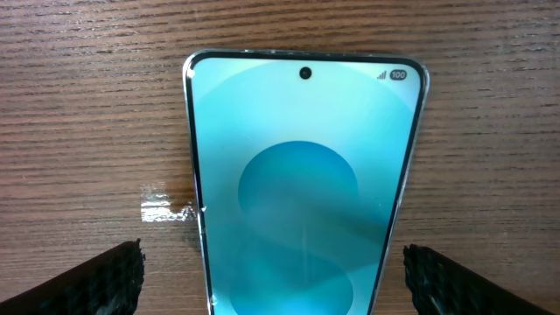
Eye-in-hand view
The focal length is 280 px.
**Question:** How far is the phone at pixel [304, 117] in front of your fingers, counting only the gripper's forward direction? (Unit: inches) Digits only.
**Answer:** 0.5

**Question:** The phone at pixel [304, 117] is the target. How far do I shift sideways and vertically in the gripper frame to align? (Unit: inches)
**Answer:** right by 0.3 / up by 1.8

